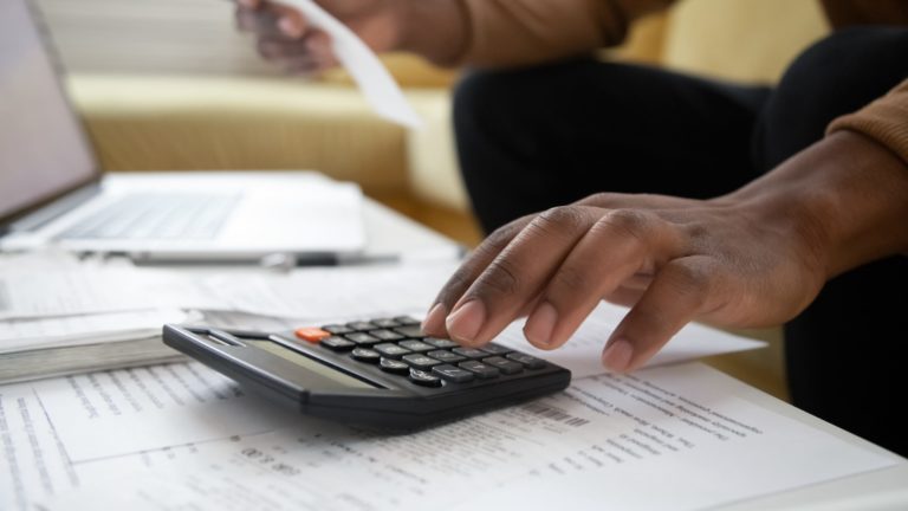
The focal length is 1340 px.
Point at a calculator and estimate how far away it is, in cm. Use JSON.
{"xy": [373, 369], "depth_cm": 55.5}
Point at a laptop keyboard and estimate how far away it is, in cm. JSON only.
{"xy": [157, 217], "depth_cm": 90.4}
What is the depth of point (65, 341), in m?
0.59
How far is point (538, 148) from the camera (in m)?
1.04
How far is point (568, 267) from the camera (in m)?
0.56
